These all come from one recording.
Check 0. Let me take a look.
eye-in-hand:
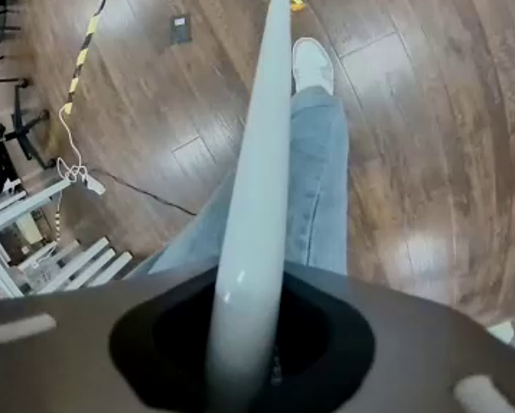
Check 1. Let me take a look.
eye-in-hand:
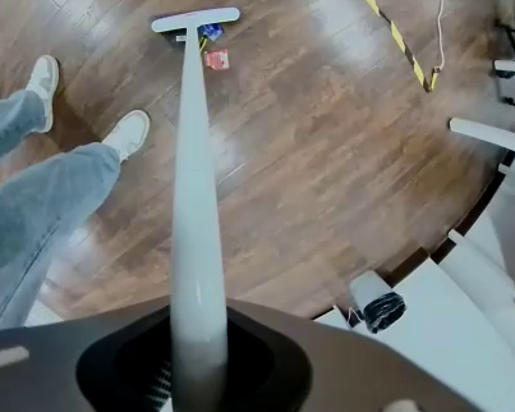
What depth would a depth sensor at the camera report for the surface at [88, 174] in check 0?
In camera coordinates, the surface at [88, 174] in check 0 has a depth of 111.1cm.
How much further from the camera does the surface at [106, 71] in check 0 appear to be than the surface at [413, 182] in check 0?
Relative to the camera, the surface at [106, 71] in check 0 is deeper than the surface at [413, 182] in check 0 by 9.7cm.
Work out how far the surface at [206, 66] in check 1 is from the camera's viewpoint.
The z-distance from the camera to the surface at [206, 66] in check 1 is 47.9cm.
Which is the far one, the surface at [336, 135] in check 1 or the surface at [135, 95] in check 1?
Of the pair the surface at [336, 135] in check 1 and the surface at [135, 95] in check 1, the one farther out is the surface at [336, 135] in check 1.
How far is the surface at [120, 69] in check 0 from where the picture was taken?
Measured from the camera, the surface at [120, 69] in check 0 is 65.1cm away.
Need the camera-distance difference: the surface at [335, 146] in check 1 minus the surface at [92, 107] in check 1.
From the viewpoint, the surface at [335, 146] in check 1 is farther than the surface at [92, 107] in check 1 by approximately 28.5cm.
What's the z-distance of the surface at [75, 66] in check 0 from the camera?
The estimated depth of the surface at [75, 66] in check 0 from the camera is 71.0cm.
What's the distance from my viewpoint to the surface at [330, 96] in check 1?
The surface at [330, 96] in check 1 is at a depth of 61.5cm.
